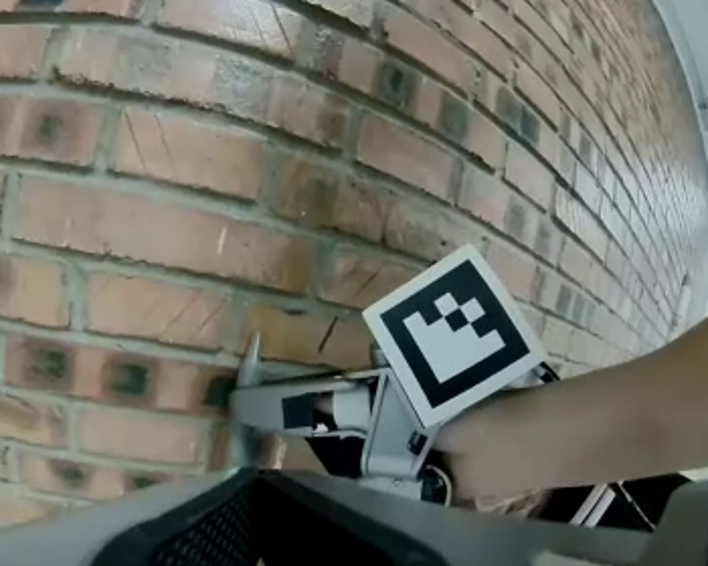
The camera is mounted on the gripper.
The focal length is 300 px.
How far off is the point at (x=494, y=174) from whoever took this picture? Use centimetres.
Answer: About 34.2 cm
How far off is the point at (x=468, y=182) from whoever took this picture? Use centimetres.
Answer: About 32.3 cm
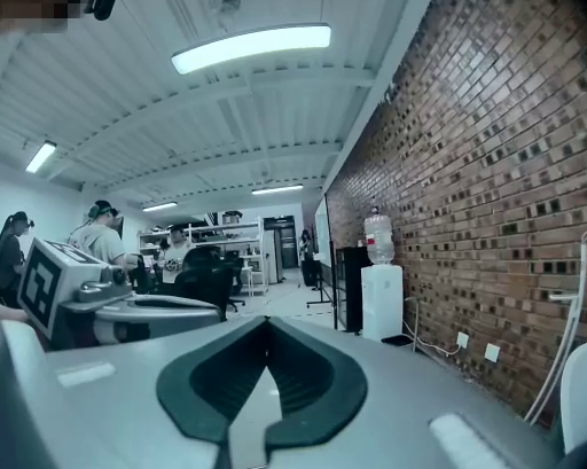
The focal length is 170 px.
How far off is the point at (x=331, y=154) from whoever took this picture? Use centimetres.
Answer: About 296.8 cm
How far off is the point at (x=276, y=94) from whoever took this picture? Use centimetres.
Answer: About 170.3 cm
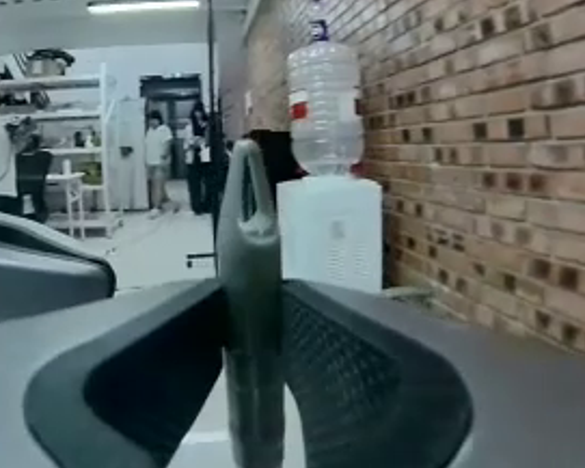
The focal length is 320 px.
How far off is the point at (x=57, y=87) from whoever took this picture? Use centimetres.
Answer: About 288.1 cm
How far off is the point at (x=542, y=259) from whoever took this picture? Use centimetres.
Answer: About 63.2 cm
